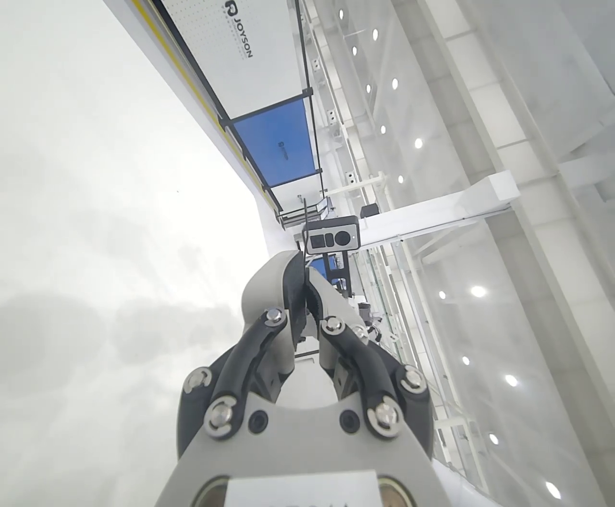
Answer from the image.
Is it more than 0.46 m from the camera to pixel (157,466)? no
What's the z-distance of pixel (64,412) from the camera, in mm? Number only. 135
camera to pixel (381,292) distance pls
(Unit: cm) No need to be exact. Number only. 521
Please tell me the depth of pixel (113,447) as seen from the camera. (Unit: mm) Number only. 157
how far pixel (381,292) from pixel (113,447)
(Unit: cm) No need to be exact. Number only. 546
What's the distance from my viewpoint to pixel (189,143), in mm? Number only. 396
